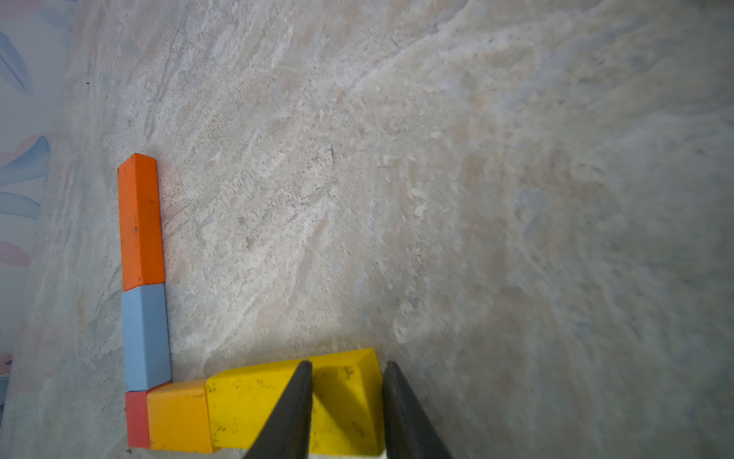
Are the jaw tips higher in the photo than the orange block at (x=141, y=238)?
No.
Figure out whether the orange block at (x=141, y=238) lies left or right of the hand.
Left, that's it.
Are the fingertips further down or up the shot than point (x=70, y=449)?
The fingertips are further up in the shot.
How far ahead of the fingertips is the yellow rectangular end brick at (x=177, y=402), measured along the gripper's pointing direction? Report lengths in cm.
Close to 2.2 centimeters.
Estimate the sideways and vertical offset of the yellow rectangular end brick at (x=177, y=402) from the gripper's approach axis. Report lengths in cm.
It's 9.5 centimeters left and 5.3 centimeters down.
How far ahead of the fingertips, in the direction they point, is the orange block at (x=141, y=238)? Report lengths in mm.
About 88 millimeters, forward only.
